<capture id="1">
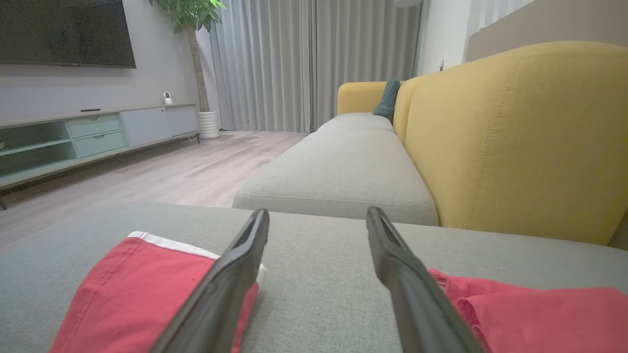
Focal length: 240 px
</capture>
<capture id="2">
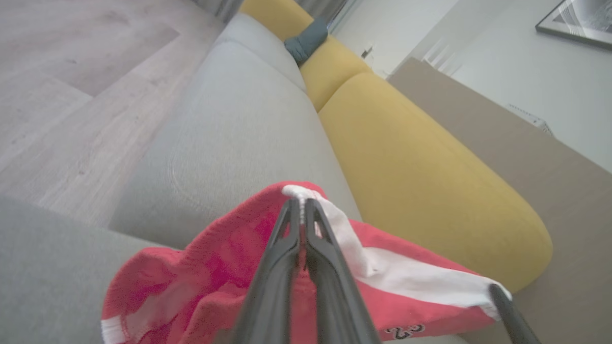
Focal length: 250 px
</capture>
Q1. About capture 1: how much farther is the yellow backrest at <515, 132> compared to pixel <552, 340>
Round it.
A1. Approximately 25 centimetres.

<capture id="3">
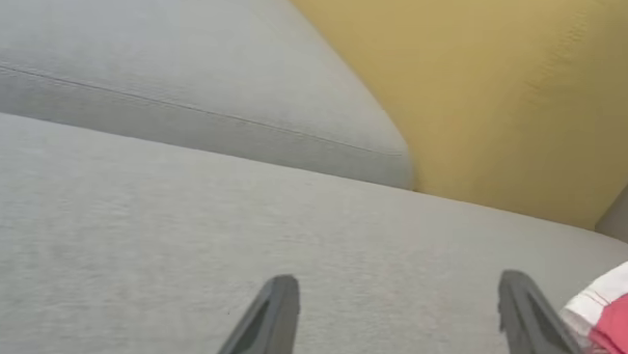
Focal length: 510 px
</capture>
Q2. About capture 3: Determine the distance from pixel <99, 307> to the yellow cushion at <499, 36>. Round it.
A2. Approximately 58 centimetres.

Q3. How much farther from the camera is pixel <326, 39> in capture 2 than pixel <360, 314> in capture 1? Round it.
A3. 178 centimetres.

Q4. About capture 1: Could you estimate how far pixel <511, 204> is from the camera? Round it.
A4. Approximately 46 centimetres.

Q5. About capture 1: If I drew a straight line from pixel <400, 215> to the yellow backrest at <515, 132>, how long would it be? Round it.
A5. Approximately 27 centimetres.

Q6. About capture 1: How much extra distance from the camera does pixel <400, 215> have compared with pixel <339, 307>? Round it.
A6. Approximately 33 centimetres.

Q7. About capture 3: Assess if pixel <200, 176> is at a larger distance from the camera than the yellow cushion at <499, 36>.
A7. No.

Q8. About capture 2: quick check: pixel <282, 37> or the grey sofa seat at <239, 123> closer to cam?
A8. The grey sofa seat at <239, 123>.

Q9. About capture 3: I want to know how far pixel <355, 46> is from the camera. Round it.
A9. Approximately 96 centimetres.

